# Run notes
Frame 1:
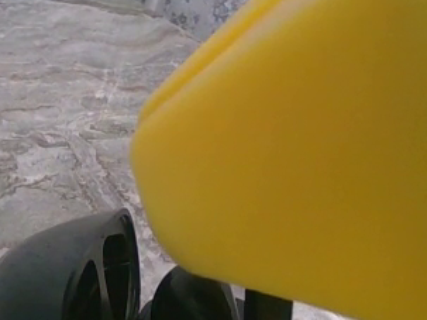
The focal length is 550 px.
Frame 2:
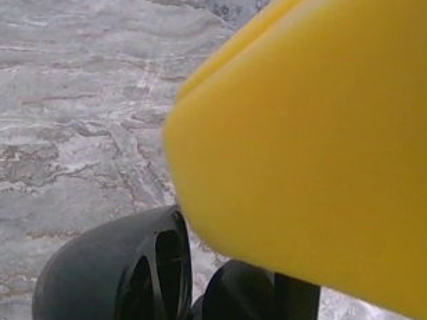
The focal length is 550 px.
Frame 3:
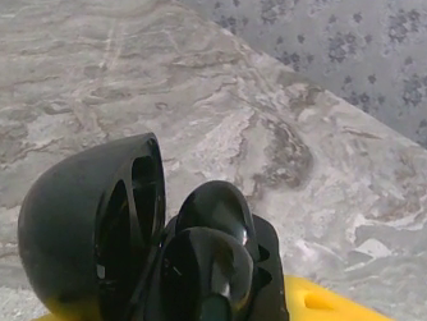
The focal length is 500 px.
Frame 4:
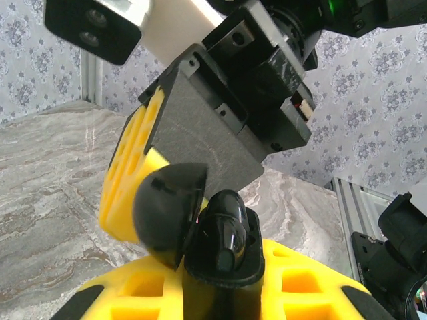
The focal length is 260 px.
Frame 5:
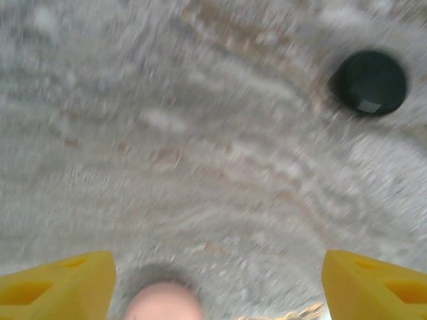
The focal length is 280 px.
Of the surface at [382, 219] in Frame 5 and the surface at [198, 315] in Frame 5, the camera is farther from the surface at [382, 219] in Frame 5.
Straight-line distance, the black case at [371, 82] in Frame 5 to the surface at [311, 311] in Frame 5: 16.1 centimetres.
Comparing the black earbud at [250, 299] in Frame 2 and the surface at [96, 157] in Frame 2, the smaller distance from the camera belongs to the black earbud at [250, 299] in Frame 2.
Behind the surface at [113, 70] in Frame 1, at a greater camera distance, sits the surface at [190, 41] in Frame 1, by 13.9 centimetres.
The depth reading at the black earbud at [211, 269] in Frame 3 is 6.3 centimetres.
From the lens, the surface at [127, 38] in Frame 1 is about 62.9 centimetres away.
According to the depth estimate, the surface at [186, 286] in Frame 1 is 8.4 centimetres from the camera.
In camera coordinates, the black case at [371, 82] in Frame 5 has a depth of 18.7 centimetres.
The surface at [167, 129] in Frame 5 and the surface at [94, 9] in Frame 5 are 10.2 centimetres apart.
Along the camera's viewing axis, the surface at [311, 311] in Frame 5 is 19.0 centimetres out.
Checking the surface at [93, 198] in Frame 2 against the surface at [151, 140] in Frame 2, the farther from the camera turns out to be the surface at [151, 140] in Frame 2.
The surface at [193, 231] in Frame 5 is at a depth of 19.0 centimetres.
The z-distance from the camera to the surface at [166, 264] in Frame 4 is 6.6 centimetres.
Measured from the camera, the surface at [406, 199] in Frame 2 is 3.8 centimetres away.
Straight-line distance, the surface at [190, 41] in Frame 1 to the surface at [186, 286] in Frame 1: 63.2 centimetres.
